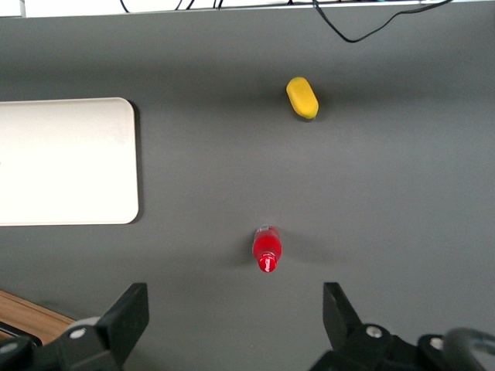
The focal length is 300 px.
1. Forward distance along the tool axis, fingertips to the bottle? A rough figure will do.
Approx. 32 cm.
2. From the wrist camera view, is the bottle on the gripper's left side? Return a boolean.
False
